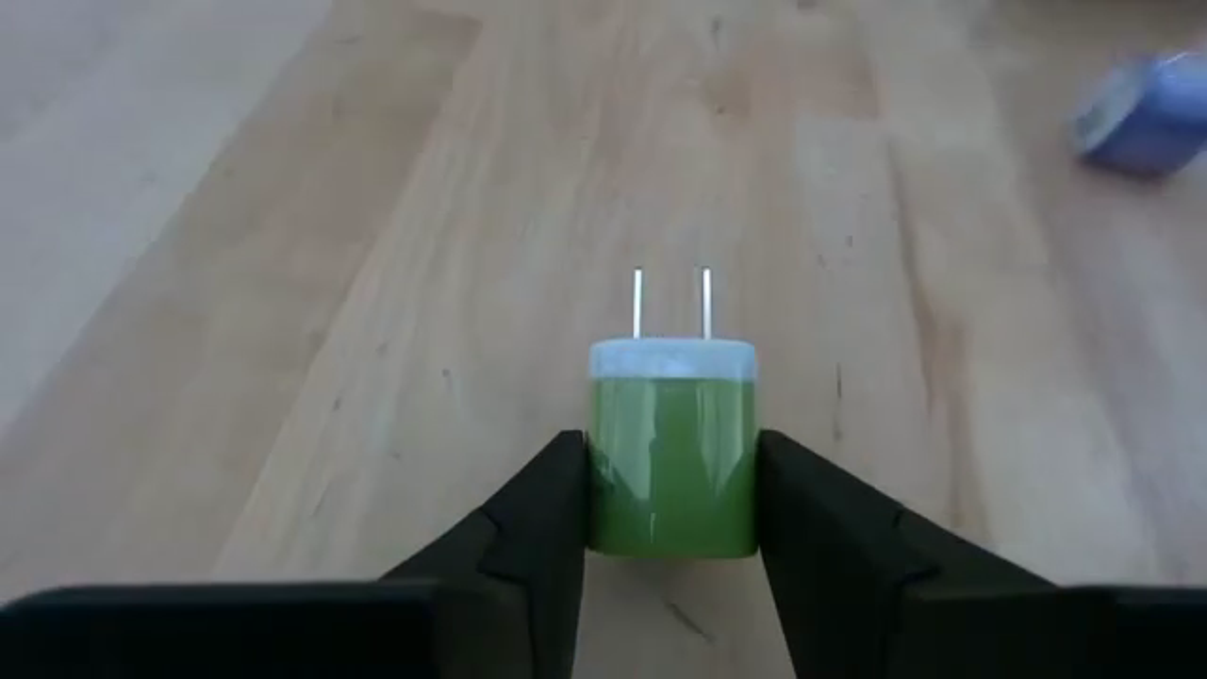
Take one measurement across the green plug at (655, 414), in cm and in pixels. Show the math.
Physical size: about 2.5 cm
Endpoints: (593, 414), (755, 414)
Apparent size = 755 - 593 = 162 px
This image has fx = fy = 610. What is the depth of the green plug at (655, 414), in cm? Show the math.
Distance from the camera = focal length * physical size / apparent size = 610 * 2.5 / 162 = 9.4 cm
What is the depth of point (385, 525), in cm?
10.0
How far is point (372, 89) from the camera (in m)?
0.15
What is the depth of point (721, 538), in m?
0.09
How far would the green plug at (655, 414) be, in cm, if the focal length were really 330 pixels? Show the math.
Distance from the camera = focal length * physical size / apparent size = 330 * 2.5 / 162 = 5.1 cm
